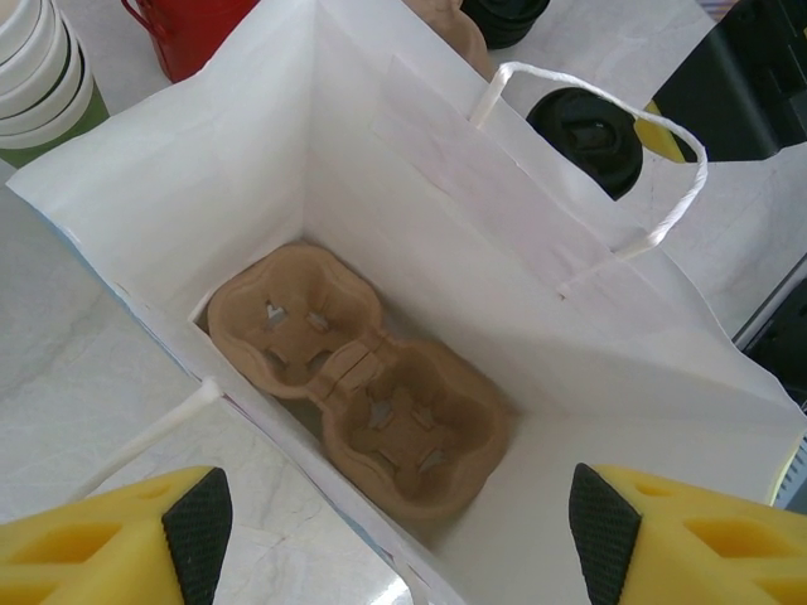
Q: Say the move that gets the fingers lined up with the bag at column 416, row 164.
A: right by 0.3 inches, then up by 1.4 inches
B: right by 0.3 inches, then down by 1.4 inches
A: A
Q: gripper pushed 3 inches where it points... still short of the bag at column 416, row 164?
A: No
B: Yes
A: B
